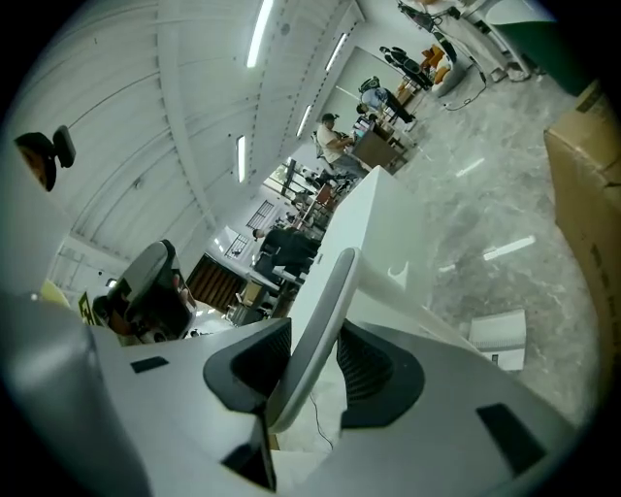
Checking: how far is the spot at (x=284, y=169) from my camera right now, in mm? 4785 mm
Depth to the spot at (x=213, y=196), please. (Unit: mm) 2946 mm
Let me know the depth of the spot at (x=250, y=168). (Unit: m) 3.711 m
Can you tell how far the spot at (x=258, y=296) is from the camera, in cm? 323.0 cm
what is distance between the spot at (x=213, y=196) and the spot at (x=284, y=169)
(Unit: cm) 276.0 cm
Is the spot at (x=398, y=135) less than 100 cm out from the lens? no
